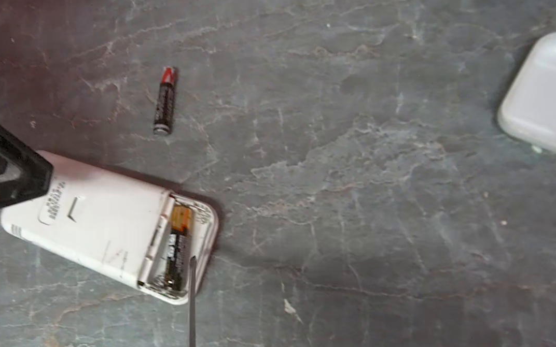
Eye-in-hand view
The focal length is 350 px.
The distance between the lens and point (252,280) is 18.5 cm.
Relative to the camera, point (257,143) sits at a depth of 21.3 cm.
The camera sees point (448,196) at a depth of 20.1 cm.
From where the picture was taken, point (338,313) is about 18.0 cm away.
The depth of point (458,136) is 21.3 cm.
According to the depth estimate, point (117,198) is 18.3 cm from the camera.
